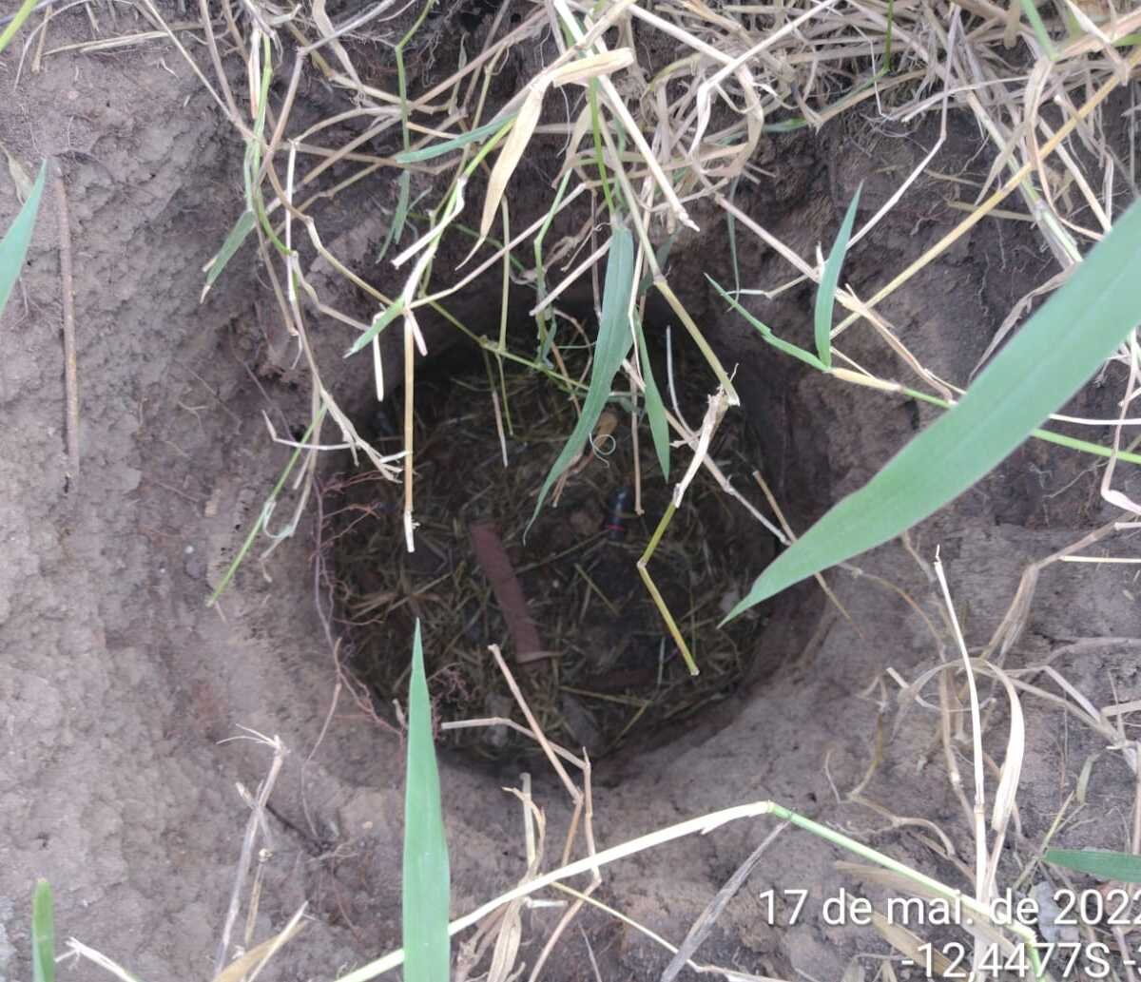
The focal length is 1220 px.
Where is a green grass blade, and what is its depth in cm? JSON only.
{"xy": [603, 353], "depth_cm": 46.6}
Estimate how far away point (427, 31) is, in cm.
54.2
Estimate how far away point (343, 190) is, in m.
0.550
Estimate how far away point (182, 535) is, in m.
0.549
